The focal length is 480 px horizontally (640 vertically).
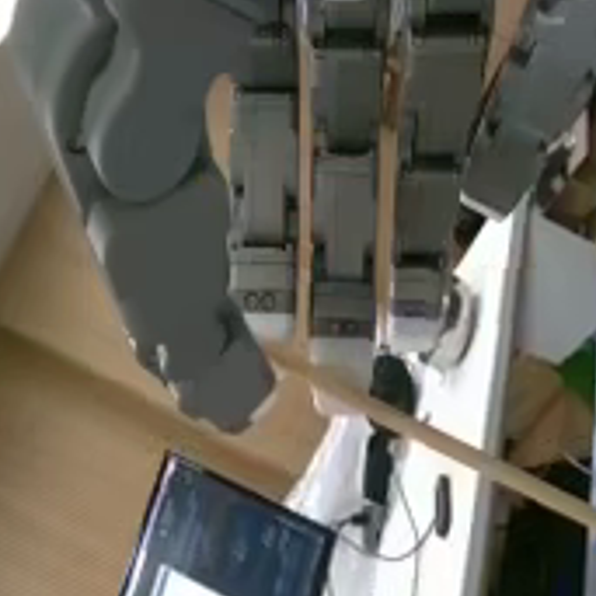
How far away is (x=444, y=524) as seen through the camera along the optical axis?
0.56 metres

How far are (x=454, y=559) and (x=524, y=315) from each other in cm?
26.7

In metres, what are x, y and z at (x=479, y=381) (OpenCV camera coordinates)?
(0.230, 0.080, 0.594)

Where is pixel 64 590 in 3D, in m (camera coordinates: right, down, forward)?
(-1.126, 1.066, 2.297)

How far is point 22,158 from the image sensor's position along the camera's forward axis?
8.358 ft

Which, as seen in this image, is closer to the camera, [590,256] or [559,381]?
[590,256]

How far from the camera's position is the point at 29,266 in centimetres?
262.7

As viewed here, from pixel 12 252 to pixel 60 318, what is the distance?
415 millimetres

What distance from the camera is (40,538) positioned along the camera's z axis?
236.5 cm

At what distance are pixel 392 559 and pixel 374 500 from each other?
0.517 feet

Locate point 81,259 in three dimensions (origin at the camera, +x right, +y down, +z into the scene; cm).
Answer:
(-117.6, -15.6, 265.7)

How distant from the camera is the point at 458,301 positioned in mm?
681

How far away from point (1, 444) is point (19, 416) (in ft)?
0.42

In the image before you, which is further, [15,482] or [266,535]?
[15,482]

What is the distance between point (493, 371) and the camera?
56.7 centimetres

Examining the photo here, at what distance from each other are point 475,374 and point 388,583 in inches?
11.34

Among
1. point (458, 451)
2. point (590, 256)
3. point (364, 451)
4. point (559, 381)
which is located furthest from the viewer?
point (559, 381)

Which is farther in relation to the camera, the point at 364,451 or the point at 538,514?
the point at 364,451

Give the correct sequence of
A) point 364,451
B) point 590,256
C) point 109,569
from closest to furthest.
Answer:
point 590,256, point 364,451, point 109,569

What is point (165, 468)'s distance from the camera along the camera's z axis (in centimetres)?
87.3

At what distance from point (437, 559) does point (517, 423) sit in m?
1.58

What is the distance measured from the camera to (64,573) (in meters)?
2.32

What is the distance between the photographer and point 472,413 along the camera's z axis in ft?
1.93
